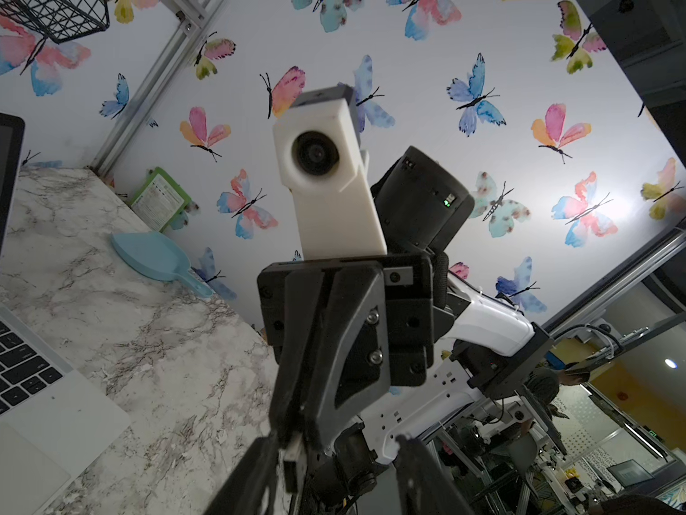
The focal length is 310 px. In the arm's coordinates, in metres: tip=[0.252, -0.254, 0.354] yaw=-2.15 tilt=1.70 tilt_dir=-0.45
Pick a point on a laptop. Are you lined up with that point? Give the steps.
Laptop: at (7, 423)
Where the gripper would land if it went straight down: (310, 476)
Gap right in the image ≈ -0.143 m
Gap up in the image ≈ 0.174 m
Image right, in the arm's axes = (cos(yaw), sin(yaw)) = (cos(-2.15), sin(-2.15)) = (-0.547, -0.837)
Image up, in the arm's axes = (-sin(yaw), cos(yaw)) = (0.837, -0.547)
Move = gap right × image right + gap up × image up = -0.143 × (-0.547, -0.837) + 0.174 × (0.837, -0.547) = (0.224, 0.025) m
Target = tip + move = (0.252, -0.254) + (0.224, 0.025) = (0.476, -0.229) m
Distance to move = √(0.224² + 0.025²) = 0.225 m
Lined up (within 0.02 m)? 0.225 ≥ 0.02, so no
